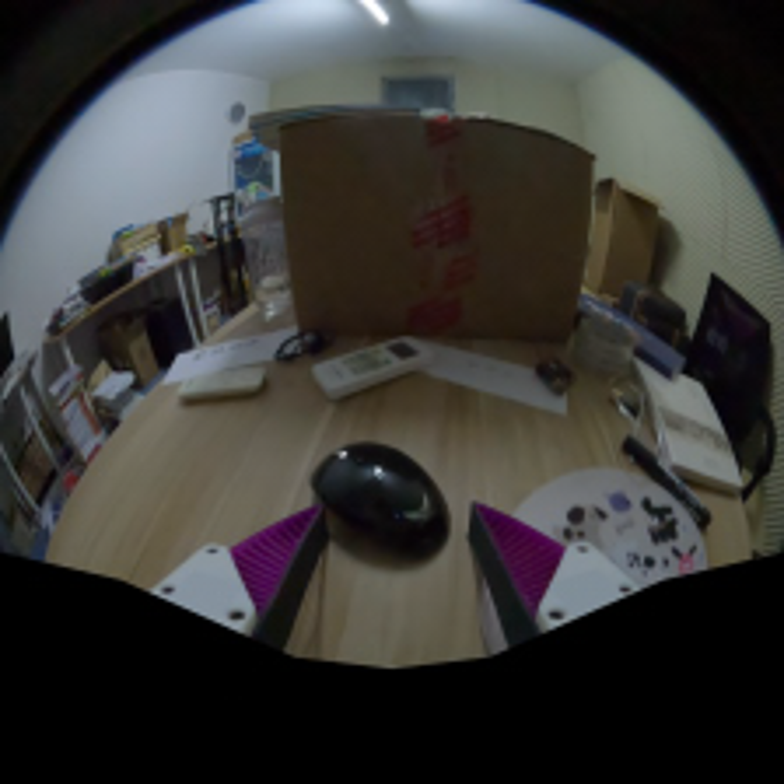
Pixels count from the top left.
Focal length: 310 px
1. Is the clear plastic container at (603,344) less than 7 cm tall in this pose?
yes
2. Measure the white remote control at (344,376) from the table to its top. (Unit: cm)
about 2 cm
